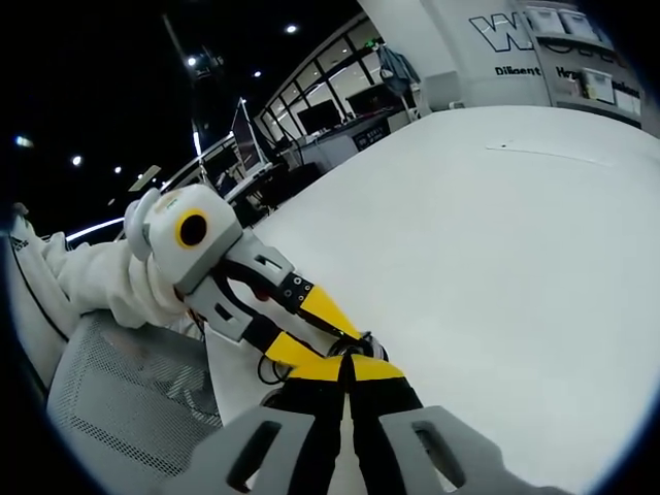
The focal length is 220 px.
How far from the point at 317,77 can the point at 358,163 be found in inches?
159.82

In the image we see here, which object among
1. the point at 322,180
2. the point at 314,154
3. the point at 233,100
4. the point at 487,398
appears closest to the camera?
the point at 487,398

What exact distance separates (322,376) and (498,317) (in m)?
0.126

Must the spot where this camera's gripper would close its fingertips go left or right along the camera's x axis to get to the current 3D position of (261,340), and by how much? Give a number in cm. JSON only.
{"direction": "left", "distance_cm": 5.6}

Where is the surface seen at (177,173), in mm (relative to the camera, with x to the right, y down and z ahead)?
(-3950, -1941, 3993)

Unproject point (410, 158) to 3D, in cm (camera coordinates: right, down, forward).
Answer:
(15.7, -21.1, 43.5)

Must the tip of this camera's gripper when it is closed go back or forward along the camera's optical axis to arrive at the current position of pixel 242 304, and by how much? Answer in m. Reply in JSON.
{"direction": "forward", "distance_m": 0.023}

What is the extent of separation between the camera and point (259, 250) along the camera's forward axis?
0.551 ft

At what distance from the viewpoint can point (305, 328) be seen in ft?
0.666

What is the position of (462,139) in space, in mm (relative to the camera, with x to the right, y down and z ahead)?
(287, -266, 404)

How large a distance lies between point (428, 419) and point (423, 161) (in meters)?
0.442

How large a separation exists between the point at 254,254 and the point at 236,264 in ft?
0.055

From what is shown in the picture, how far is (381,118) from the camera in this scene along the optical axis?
186.0 cm

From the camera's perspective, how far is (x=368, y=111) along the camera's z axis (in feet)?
7.647

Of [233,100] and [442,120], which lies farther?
[233,100]

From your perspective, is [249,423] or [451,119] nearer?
[249,423]

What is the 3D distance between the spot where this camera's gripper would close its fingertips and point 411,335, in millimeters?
54

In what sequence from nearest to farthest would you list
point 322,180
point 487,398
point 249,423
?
point 249,423 < point 487,398 < point 322,180

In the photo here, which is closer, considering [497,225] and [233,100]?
[497,225]

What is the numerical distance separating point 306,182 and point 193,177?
12.546 feet

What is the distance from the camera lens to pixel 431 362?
124 millimetres

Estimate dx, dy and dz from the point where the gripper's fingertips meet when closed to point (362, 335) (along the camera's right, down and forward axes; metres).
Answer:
(0.012, -0.005, 0.018)

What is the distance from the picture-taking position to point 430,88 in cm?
160.7

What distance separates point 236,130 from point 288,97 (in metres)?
4.520

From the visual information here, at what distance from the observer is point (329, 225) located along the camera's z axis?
1.162 ft

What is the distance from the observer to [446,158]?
0.360 metres

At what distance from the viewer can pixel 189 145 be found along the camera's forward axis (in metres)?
3.692
